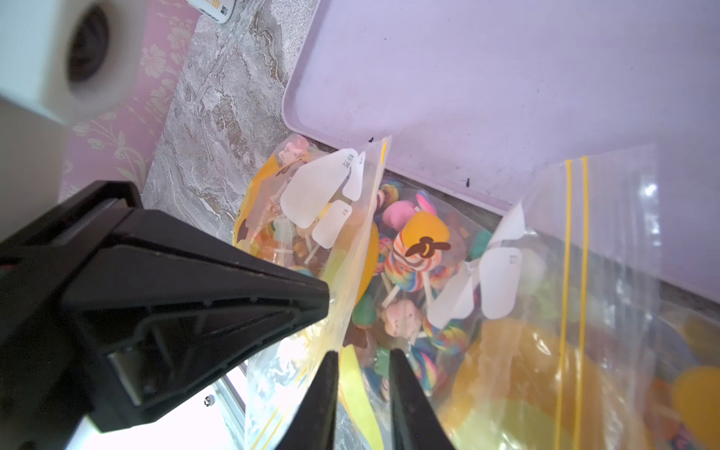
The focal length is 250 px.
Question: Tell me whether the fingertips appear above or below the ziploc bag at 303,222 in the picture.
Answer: Below.

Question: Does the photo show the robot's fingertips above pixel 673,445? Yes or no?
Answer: Yes.

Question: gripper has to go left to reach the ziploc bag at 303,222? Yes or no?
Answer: yes

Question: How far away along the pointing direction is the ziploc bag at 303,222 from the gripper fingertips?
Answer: Approx. 0.076 meters.

